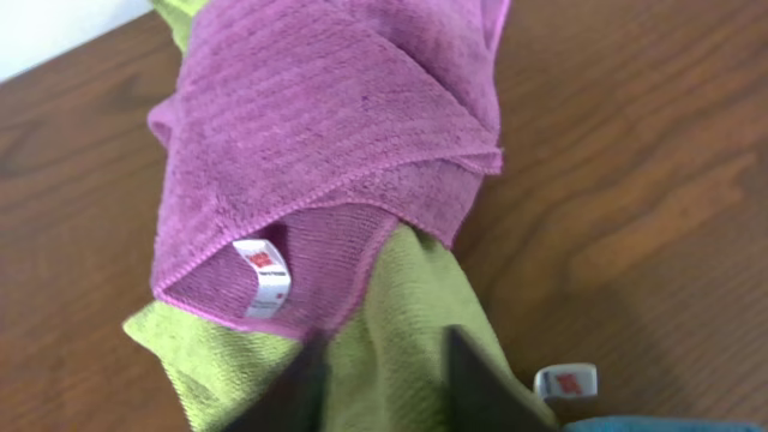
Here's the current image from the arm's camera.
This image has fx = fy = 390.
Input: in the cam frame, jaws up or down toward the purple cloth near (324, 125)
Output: up
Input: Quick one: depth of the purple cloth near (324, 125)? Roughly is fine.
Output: approx. 162 mm
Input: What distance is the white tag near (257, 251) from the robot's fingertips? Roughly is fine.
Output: approx. 81 mm
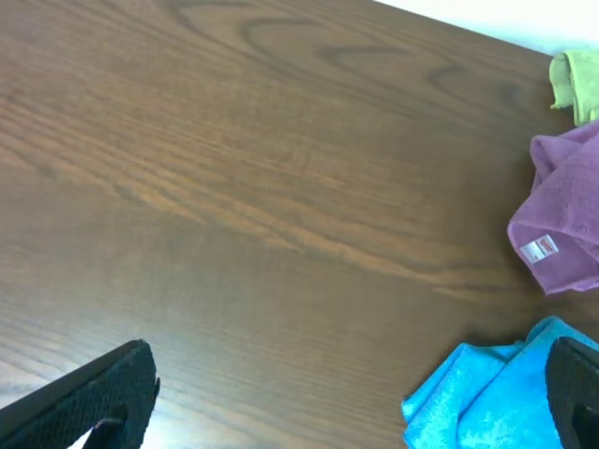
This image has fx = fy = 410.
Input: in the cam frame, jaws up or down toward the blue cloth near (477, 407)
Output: down
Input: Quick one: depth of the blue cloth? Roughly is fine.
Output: approx. 348 mm
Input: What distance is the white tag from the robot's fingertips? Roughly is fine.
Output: approx. 387 mm
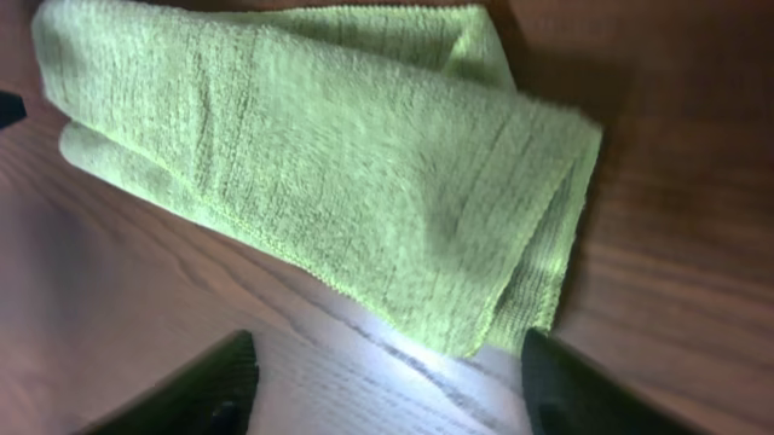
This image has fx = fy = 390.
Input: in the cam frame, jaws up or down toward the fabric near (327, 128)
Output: up
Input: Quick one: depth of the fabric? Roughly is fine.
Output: approx. 147 mm
